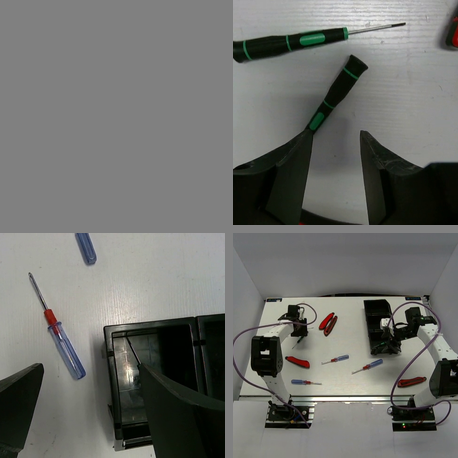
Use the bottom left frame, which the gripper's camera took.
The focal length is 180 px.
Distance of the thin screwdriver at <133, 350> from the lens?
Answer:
31 cm.
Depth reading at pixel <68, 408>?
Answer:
29 cm.
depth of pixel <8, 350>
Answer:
28 cm.
